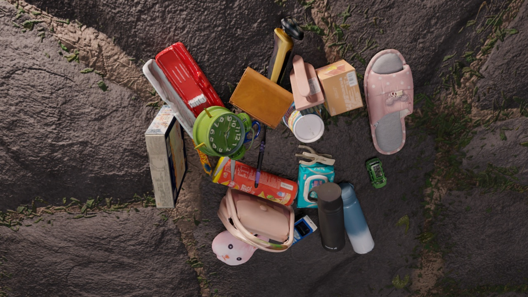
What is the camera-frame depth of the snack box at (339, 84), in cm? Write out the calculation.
Opposite edges: (334, 62), (346, 111)
Real size across the view ≈ 11.8 cm
Apparent size = sqrt((346 - 334)^2 + (111 - 62)^2) = 50 px
Focal length ≈ 380 px
Distance = focal length * real size / apparent size = 380 * 11.8 / 50 = 89.7 cm
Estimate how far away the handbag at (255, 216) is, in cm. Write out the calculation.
Opposite edges: (217, 211), (293, 235)
Real size across the view ≈ 19.8 cm
Apparent size = sqrt((293 - 217)^2 + (235 - 211)^2) = 80 px
Distance = focal length * real size / apparent size = 380 * 19.8 / 80 = 94.0 cm
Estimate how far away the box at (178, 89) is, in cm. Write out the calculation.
Opposite edges: (142, 66), (192, 136)
Real size across the view ≈ 19.3 cm
Apparent size = sqrt((192 - 142)^2 + (136 - 66)^2) = 86 px
Distance = focal length * real size / apparent size = 380 * 19.3 / 86 = 85.3 cm
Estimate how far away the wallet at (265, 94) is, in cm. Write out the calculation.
Opposite edges: (237, 84), (285, 113)
Real size across the view ≈ 13.1 cm
Apparent size = sqrt((285 - 237)^2 + (113 - 84)^2) = 56 px
Distance = focal length * real size / apparent size = 380 * 13.1 / 56 = 88.9 cm
